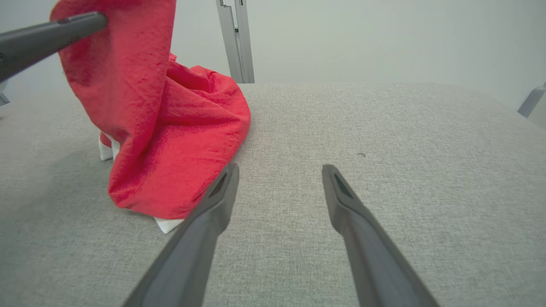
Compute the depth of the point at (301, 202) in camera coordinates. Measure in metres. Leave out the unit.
0.181
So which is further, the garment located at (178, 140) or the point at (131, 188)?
garment located at (178, 140)
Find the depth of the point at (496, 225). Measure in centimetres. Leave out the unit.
15.5
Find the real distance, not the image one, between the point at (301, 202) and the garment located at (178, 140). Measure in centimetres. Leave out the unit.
13.2
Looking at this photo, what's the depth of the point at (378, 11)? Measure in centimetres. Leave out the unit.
54.1
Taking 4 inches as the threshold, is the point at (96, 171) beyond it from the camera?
Yes
